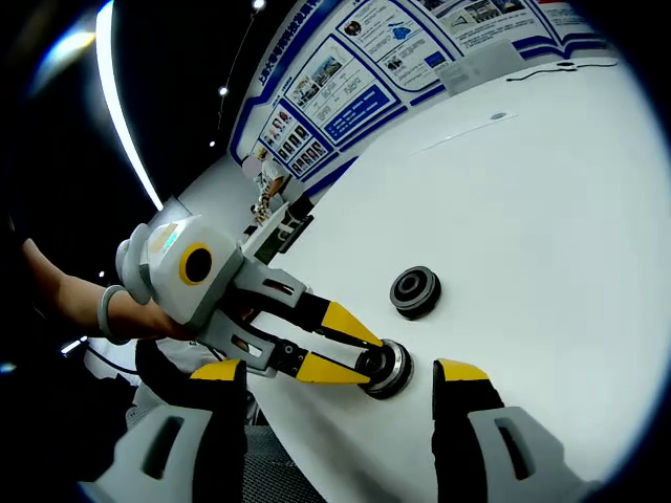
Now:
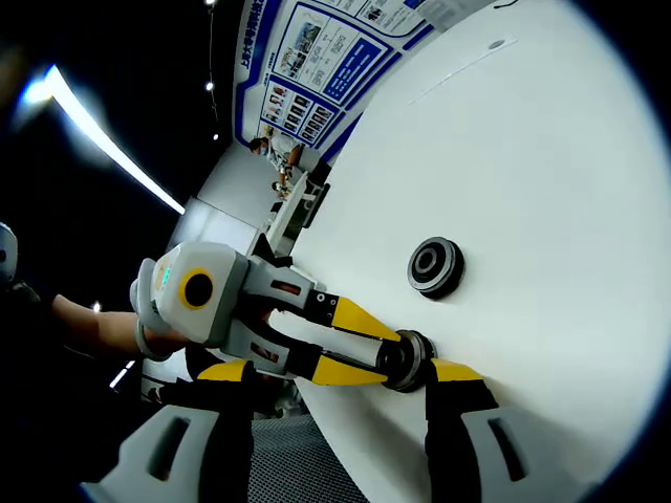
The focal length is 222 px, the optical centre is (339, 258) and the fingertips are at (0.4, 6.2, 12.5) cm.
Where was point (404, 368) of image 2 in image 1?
[383, 372]
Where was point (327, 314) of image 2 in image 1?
[317, 315]
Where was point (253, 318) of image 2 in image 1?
[236, 312]
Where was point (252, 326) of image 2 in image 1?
[235, 319]
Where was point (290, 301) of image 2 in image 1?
[281, 299]
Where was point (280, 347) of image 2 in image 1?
[265, 341]
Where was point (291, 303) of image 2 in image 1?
[282, 301]
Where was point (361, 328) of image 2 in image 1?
[348, 330]
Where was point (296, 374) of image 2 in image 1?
[279, 370]
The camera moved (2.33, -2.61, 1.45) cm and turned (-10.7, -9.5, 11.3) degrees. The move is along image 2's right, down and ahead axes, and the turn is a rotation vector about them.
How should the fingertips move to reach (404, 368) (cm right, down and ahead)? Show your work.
Same point in image 1: (383, 372)
Lens distortion: large, but it has little effect on this depth
Corrected for the turn = (383, 372) rotated by (10.7, 9.5, -11.3) degrees = (436, 315)
Shift in y = 315 - 368 = -53 px
Pixels from centre = 315 - 258 = 57 px
Depth = (focal length * move down - pixels from centre * move ahead) / shift = (222 * (-2.61) - 57 * 1.45) / (-53) = (-579.42 - 82.65) / (-53) = -662.07 / (-53) = 12.5 cm
Right of the camera ≈ 4.1 cm
Down from the camera ≈ 7.0 cm
Offset = (right, down, depth) - fingertips = (4.1, 7.0, 12.5) - (0.4, 6.2, 12.5) = (3.7, 0.8, 0.0) cm
Between the fingers? maybe
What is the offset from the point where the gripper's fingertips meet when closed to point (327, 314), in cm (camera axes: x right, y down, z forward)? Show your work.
Same point in image 1: (317, 315)
Lens distortion: small
Corrected for the turn = (317, 315) rotated by (10.7, 9.5, -11.3) degrees = (361, 272)
Shift in y = 272 - 314 = -42 px
Pixels from centre = 272 - 258 = 14 px
Depth = (focal length * move down - pixels from centre * move ahead) / shift = (222 * (-2.61) - 14 * 1.45) / (-42) = (-579.42 - 20.3) / (-42) = -599.72 / (-42) = 14.3 cm
Right of the camera = (x - centre x) * depth / focal length = (327 - 339) * 14.3 / 222 = -0.8 cm
Down from the camera = (y - centre y) * depth / focal length = (314 - 258) * 14.3 / 222 = 3.6 cm
Offset = (right, down, depth) - fingertips = (-0.8, 3.6, 14.3) - (0.4, 6.2, 12.5) = (-1.2, -2.6, 1.8) cm
Between the fingers? no
